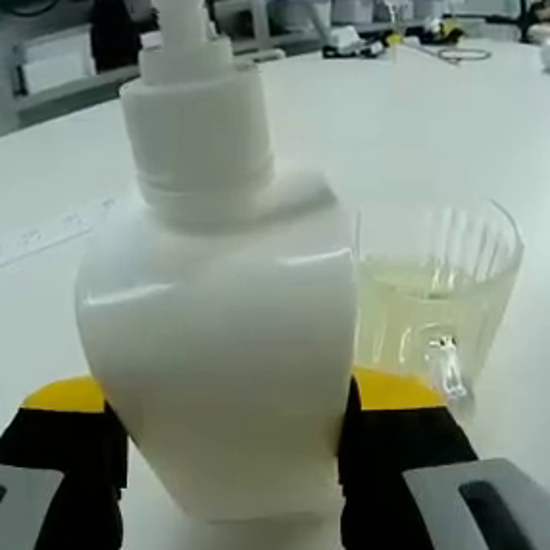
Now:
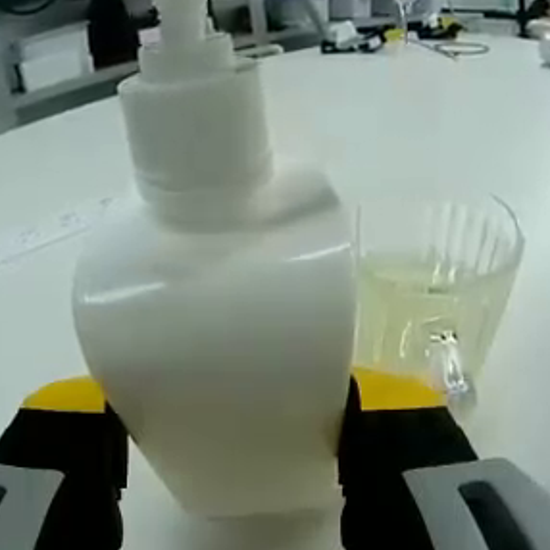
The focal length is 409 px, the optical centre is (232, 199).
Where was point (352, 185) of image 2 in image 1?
[354, 190]
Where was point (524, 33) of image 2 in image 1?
[525, 39]
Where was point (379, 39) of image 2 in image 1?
[381, 44]
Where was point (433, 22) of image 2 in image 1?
[435, 27]
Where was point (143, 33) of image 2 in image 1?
[145, 37]
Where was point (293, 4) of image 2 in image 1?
[295, 9]
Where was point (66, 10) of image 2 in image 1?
[69, 12]
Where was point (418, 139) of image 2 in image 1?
[419, 144]
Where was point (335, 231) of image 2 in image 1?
[335, 234]
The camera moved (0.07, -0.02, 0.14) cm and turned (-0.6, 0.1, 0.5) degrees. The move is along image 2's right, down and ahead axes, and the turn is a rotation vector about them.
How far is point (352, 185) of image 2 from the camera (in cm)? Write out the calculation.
In image 1: (354, 190)
Lens distortion: small
With the camera's turn undone = (354, 190) rotated by (0.6, -0.1, -0.5) degrees = (353, 185)
Shift in x = 353 - 352 = 1 px, too small to triangulate
Depth by eye ≈ 35.0 cm
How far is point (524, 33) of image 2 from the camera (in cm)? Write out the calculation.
In image 1: (525, 39)
Lens distortion: too large to triangulate
Depth by eye ≈ 141.8 cm
